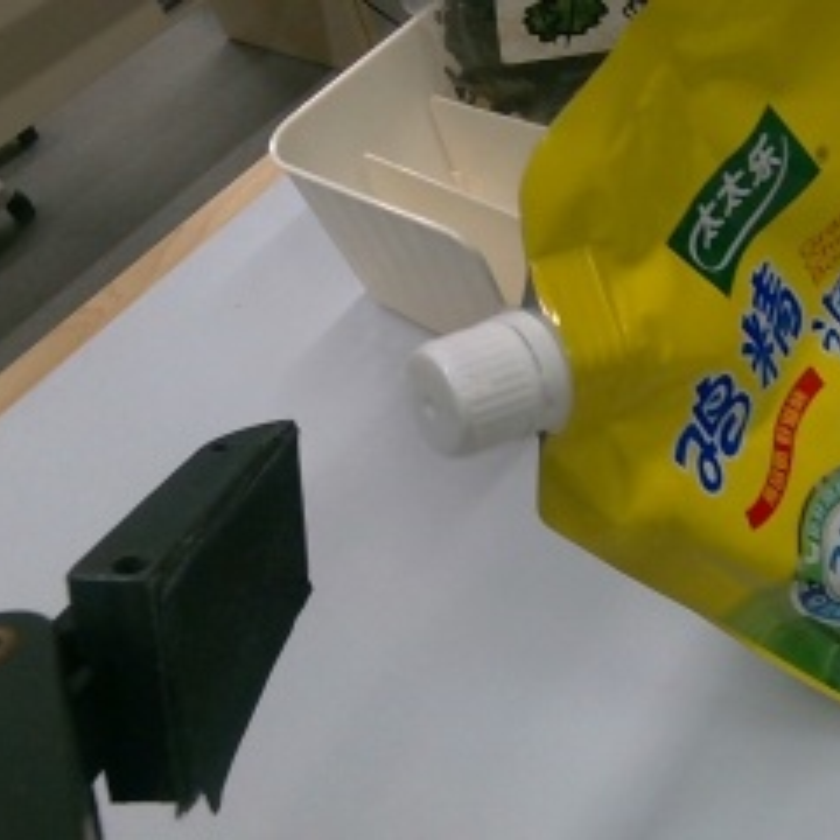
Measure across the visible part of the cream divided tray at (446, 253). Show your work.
Physical size ~ 9.7 cm
Edge pixels: (344, 255), (518, 120)
Apparent size = sqrt((518 - 344)**2 + (255 - 120)**2) = 220 px
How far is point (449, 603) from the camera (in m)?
0.275
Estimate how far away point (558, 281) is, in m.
0.123
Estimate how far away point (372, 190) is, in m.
0.349
